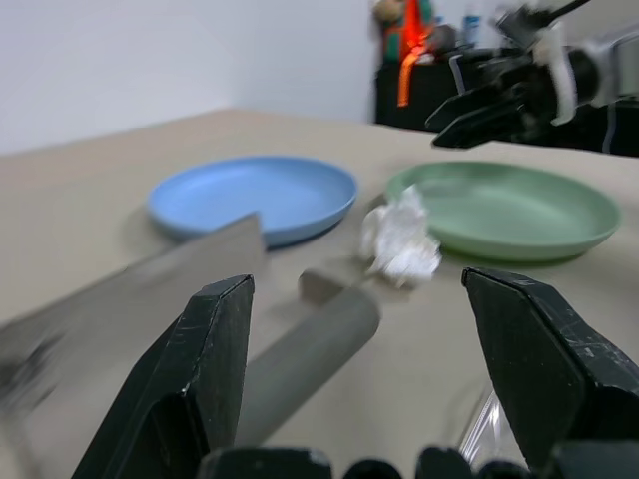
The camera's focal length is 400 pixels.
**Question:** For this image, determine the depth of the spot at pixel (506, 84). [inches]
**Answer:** roughly 13.5 inches

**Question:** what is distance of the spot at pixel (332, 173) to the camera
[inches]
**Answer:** roughly 17.1 inches

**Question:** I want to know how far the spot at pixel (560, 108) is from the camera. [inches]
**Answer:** roughly 12.5 inches

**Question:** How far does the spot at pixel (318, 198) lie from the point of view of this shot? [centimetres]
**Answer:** roughly 40.1 centimetres

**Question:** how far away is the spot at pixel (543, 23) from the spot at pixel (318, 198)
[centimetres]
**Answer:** roughly 24.3 centimetres

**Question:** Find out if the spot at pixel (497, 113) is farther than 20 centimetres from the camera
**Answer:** yes

